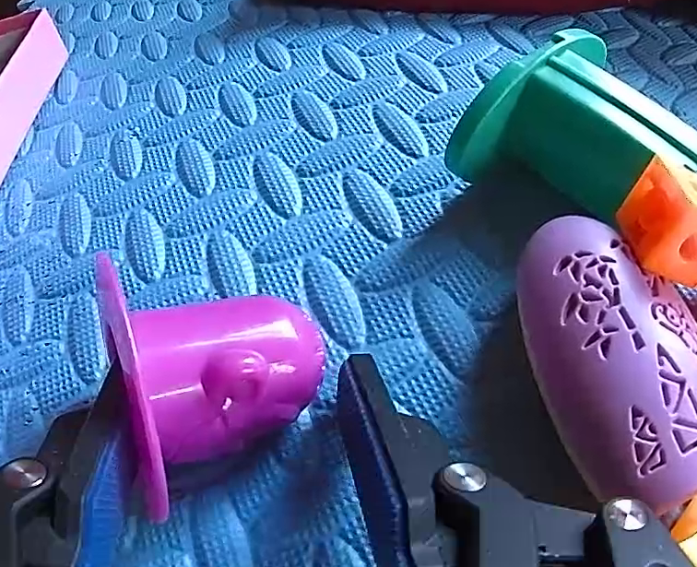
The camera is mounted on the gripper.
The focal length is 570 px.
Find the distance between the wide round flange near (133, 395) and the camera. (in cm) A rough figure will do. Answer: Approximately 9cm
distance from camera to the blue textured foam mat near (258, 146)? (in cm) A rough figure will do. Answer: Approximately 19cm
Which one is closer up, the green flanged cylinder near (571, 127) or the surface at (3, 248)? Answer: The green flanged cylinder near (571, 127)
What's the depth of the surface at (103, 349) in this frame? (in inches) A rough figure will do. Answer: Approximately 6in
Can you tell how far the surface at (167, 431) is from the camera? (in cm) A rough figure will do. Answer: Approximately 10cm
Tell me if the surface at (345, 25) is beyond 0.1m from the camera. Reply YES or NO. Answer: YES
